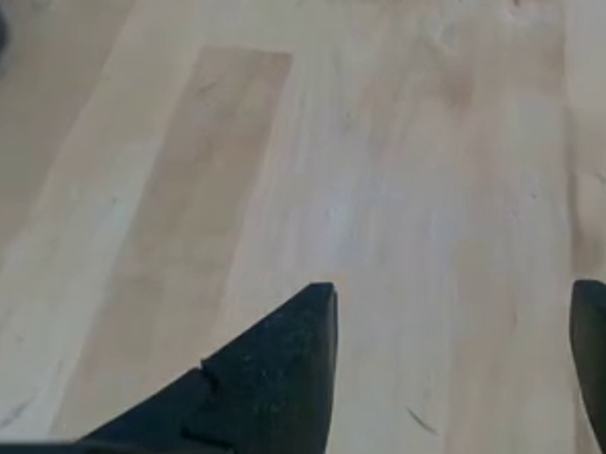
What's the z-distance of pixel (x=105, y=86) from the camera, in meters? 0.341
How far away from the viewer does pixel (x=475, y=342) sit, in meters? 0.251
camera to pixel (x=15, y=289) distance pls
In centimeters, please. 28.5
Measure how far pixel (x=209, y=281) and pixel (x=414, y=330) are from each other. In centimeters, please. 8.5
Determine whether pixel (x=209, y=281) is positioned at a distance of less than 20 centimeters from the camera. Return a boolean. false
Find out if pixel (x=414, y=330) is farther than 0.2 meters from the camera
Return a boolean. true
